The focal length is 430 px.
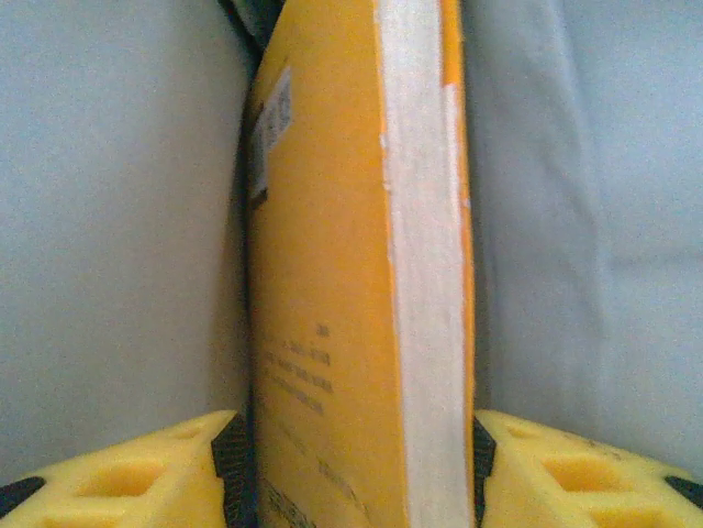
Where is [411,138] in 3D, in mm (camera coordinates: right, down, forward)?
(10, -22, 74)

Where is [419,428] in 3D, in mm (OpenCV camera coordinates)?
(12, 28, 75)

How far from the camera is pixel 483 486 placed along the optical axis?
80 millimetres

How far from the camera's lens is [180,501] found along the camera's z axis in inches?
2.44

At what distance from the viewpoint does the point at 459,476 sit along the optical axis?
0.08m

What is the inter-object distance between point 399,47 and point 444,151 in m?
0.02

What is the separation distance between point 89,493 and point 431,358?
5.7 centimetres

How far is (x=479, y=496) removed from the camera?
81mm

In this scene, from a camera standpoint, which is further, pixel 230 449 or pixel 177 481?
pixel 230 449

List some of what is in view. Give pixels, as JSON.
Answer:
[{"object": "yellow-orange book", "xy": [331, 331]}]

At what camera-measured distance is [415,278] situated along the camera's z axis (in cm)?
7.5

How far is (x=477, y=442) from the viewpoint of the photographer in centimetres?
8.1

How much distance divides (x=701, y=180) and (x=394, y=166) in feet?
0.17

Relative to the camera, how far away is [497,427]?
0.08m

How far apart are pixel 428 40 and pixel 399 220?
0.103ft

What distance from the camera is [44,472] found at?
6.6cm
